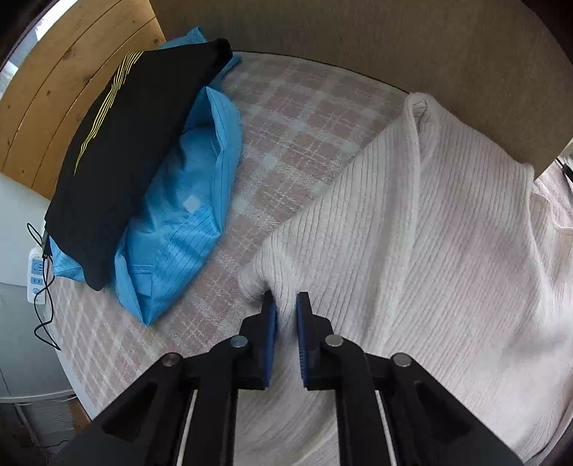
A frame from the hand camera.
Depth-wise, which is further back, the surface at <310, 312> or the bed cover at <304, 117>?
The bed cover at <304, 117>.
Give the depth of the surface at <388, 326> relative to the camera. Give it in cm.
About 11.1 centimetres.
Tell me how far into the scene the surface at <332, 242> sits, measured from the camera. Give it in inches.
About 5.2 inches.
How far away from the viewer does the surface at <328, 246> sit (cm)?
About 13.1 centimetres.
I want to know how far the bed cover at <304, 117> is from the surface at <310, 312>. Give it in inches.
About 6.7 inches.
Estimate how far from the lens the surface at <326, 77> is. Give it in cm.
About 18.6 centimetres.
